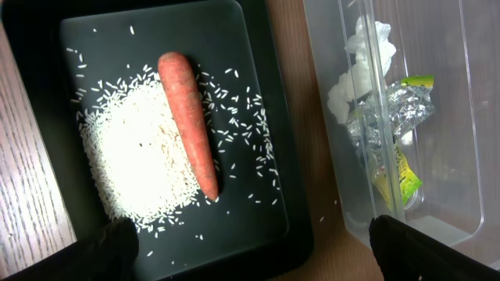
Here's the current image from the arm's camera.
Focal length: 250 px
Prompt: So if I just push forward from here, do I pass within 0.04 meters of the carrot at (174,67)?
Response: no

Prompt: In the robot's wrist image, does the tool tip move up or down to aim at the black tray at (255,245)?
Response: down

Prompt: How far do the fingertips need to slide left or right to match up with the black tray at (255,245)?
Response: 0.005 meters to the right

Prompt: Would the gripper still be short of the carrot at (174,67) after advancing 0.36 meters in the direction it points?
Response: no

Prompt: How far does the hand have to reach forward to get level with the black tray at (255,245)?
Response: approx. 0.120 meters

